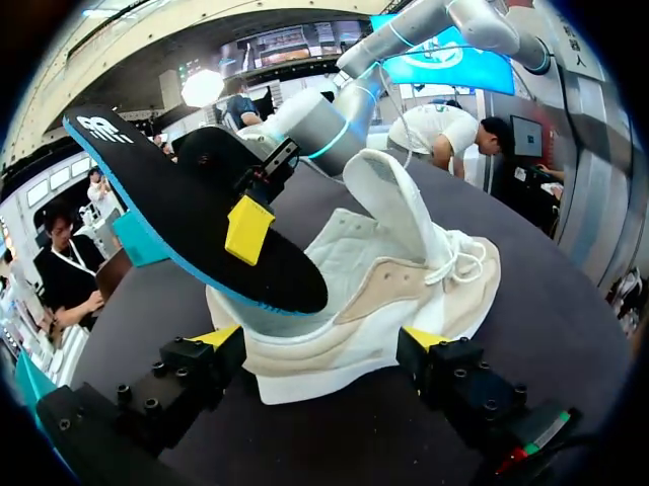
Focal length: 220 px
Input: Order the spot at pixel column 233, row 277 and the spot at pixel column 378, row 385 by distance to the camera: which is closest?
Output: spot at pixel column 233, row 277
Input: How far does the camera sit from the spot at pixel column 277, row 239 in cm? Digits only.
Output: 15.6
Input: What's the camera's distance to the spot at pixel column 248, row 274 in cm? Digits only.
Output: 11.3
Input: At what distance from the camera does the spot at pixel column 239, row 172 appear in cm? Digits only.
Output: 17.9
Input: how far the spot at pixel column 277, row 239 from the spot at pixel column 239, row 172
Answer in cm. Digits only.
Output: 8.0
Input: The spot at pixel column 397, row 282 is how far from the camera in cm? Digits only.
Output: 11.3
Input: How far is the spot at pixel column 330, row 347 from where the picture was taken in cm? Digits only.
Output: 11.5
